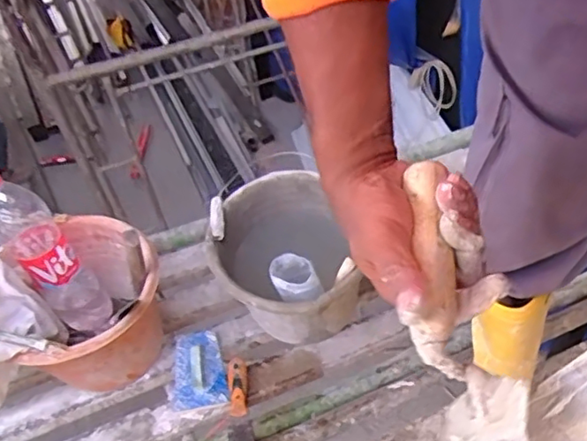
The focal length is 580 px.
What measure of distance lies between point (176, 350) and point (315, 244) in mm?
316

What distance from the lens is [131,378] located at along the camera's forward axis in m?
1.01

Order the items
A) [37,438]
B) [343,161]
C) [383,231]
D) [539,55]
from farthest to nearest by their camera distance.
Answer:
1. [37,438]
2. [539,55]
3. [343,161]
4. [383,231]

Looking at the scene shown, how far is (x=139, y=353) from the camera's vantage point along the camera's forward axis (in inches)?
38.98

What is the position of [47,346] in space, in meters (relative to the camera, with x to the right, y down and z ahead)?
(-0.343, 0.184, 0.857)

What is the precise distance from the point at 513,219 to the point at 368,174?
9.09 inches

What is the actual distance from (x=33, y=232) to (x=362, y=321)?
1.819 feet

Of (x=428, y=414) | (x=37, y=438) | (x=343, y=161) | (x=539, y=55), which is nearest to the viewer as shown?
(x=343, y=161)

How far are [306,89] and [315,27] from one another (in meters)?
0.04

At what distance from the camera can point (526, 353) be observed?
0.73 metres

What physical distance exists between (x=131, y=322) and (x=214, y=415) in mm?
218

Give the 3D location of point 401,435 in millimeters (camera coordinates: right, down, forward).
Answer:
(173, 345, 882)

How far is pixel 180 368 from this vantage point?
1005 millimetres

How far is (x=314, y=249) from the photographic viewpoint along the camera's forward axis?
1.10m

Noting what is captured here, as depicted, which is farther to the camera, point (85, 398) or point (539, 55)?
point (85, 398)

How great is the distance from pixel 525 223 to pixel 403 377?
1.578 ft

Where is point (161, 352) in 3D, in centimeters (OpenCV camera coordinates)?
(-23.2, 24.0, 105.6)

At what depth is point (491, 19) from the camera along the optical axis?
53.9cm

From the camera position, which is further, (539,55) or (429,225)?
(539,55)

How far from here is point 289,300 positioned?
2.952 ft

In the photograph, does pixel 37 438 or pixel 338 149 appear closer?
pixel 338 149

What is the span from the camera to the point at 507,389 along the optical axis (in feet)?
1.08

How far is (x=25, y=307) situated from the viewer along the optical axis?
0.90 meters
